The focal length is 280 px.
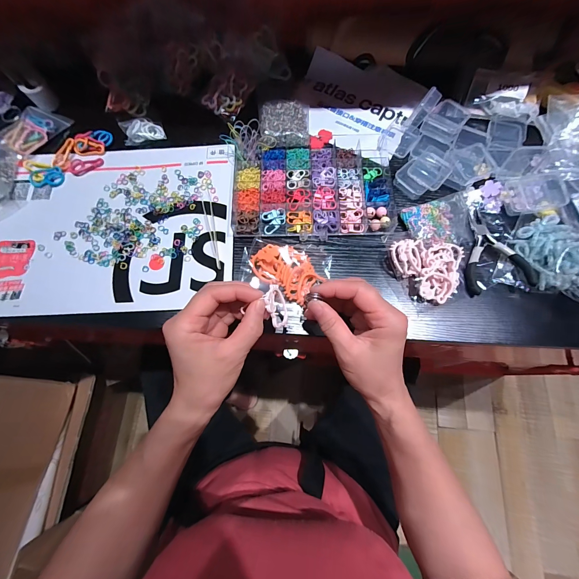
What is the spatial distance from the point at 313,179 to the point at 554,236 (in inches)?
11.69

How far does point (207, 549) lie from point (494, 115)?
605 millimetres

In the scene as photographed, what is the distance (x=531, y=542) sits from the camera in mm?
851

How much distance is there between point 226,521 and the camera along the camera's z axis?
0.820ft

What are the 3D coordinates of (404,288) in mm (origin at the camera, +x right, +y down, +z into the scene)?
(142, -2, 346)

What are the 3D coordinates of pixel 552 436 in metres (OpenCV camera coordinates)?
(0.862, 0.482, 0.924)

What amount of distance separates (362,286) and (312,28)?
41.9 centimetres

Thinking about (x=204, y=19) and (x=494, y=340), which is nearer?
(x=494, y=340)

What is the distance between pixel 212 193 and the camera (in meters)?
0.385

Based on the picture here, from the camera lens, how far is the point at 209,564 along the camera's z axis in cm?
21.3

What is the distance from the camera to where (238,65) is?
16.22 inches

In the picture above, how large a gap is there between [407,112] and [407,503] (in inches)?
19.69

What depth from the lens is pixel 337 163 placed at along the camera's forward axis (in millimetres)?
393

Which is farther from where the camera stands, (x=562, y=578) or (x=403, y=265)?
(x=562, y=578)

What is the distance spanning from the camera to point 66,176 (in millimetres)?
397

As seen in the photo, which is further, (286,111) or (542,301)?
(286,111)

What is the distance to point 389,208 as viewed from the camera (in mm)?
371

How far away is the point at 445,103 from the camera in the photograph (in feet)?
1.363

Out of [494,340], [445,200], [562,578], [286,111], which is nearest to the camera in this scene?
[494,340]

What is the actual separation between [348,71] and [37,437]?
1005mm

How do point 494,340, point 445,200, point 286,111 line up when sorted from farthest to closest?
point 286,111, point 445,200, point 494,340

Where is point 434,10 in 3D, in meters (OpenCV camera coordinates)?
(0.206, -0.395, 0.400)

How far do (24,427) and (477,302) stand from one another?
3.074ft
